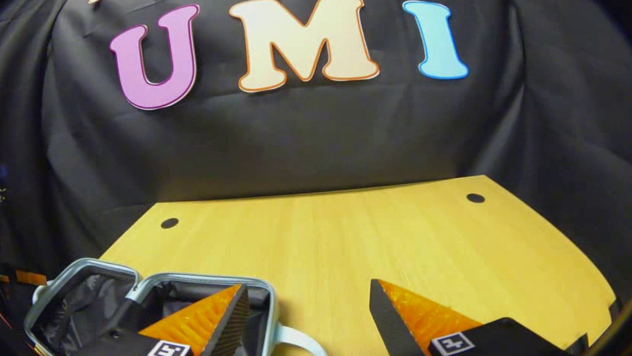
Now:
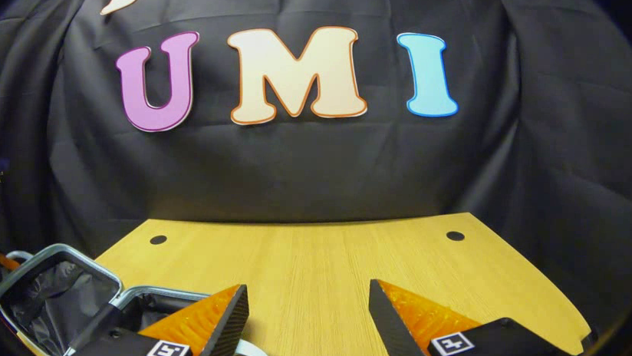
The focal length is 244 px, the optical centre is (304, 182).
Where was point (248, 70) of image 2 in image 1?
[254, 37]
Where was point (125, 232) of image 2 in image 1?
[133, 220]
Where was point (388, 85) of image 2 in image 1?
[398, 49]
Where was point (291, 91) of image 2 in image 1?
[301, 56]
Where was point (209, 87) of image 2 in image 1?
[213, 57]
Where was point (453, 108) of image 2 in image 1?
[464, 71]
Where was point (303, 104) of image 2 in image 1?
[314, 69]
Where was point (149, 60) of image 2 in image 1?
[146, 38]
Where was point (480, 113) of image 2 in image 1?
[489, 77]
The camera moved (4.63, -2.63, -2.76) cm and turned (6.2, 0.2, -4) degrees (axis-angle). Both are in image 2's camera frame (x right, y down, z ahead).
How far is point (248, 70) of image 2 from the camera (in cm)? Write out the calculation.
In image 1: (254, 37)
Lens distortion: too large to triangulate
Estimated depth ~ 57.1 cm
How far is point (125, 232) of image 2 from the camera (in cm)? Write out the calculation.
In image 1: (133, 220)
Lens distortion: too large to triangulate
Estimated depth ~ 71.2 cm
